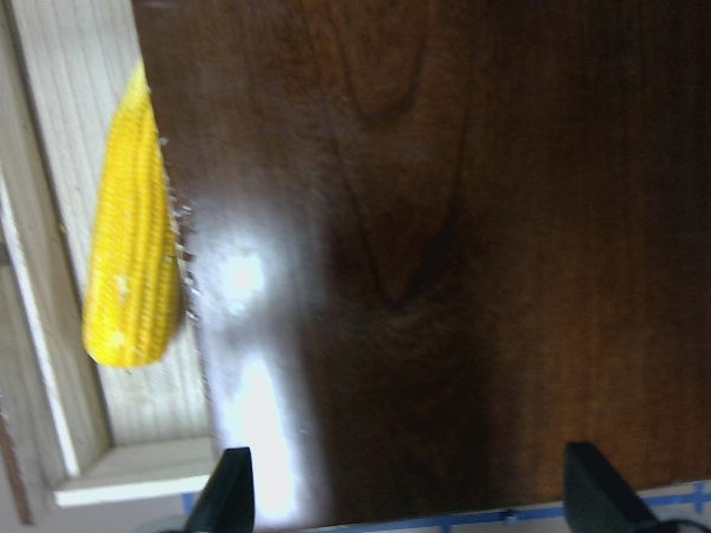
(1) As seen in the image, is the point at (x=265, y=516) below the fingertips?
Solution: Yes.
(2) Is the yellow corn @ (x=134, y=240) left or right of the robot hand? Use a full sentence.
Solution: Relative to the end effector, the yellow corn @ (x=134, y=240) falls on the left.
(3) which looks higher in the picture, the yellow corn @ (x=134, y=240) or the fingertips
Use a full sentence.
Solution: In the picture, the yellow corn @ (x=134, y=240) appears higher than the fingertips.
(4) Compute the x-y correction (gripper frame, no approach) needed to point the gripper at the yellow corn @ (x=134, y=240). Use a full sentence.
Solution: To line the gripper up with the yellow corn @ (x=134, y=240) in its own frame, it should move 14.2 cm left and 5.5 cm up.
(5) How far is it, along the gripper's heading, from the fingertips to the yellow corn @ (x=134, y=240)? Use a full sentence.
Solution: Depth-wise, along the approach, the yellow corn @ (x=134, y=240) lies in front of the fingers by 15.2 cm.
